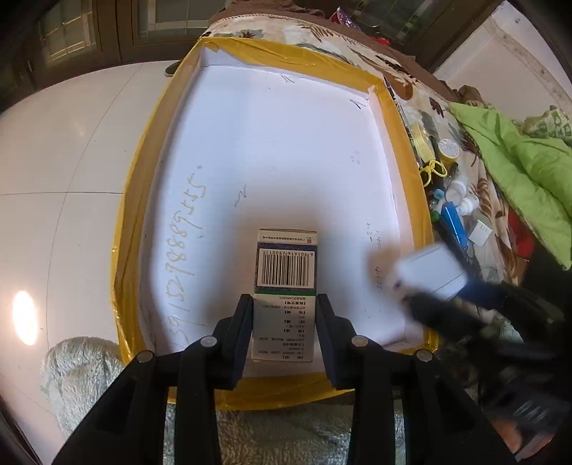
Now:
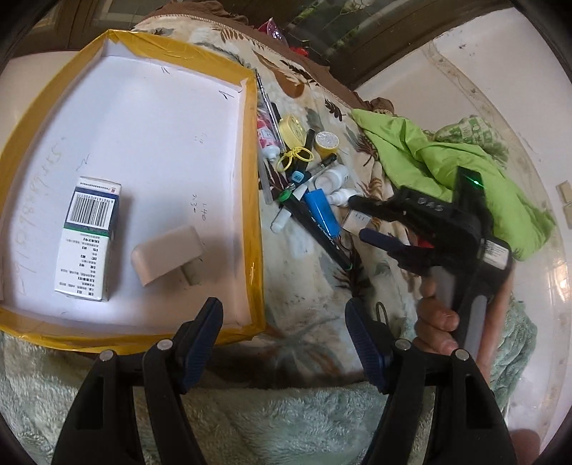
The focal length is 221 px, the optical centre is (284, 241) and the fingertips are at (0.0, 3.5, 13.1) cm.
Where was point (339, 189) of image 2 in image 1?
[463, 199]
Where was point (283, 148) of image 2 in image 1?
[420, 163]
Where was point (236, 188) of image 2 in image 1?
[401, 211]
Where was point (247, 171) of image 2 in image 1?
[413, 197]
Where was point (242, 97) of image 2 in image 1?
[376, 107]
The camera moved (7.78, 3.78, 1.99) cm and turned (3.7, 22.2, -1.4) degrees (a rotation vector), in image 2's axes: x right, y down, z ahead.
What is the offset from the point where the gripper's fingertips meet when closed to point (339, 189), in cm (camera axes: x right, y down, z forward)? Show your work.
Same point in image 1: (463, 199)
Lens distortion: too large to triangulate
Depth by eye ≈ 32.4 cm
Right of the camera ≈ 8.4 cm
Down from the camera ≈ -7.9 cm
From the fingertips = (right, down, depth) - fingertips = (8.4, -7.9, 32.4) - (0.0, 3.5, 13.1) = (8.4, -11.4, 19.3) cm
If I closed now, would that point be between the fingertips? no
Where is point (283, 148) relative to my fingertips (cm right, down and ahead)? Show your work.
Same point in image 1: (420, 163)
Lens distortion: too large to triangulate
Depth by eye ≈ 26.7 cm
Right of the camera ≈ -0.1 cm
Down from the camera ≈ -11.9 cm
From the fingertips = (right, down, depth) - fingertips = (-0.1, -11.9, 26.7) - (0.0, 3.5, 13.1) = (-0.1, -15.4, 13.6) cm
If I closed now, would that point be between the fingertips? no
